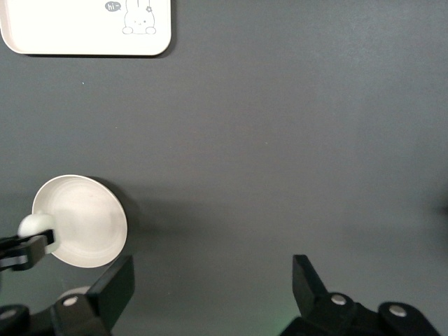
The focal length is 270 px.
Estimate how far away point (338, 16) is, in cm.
43.0
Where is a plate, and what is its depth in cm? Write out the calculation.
Position in the image: (89, 215)
Endpoints: (60, 176), (104, 264)
Size in pixels = sqrt((104 - 60)**2 + (264 - 176)**2) = 98 px
Real size ~ 19.8 cm
Depth = focal length * real size / size in pixels = 270 * 19.8 / 98 = 54.6 cm
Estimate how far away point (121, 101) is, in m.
0.49
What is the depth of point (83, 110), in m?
0.51
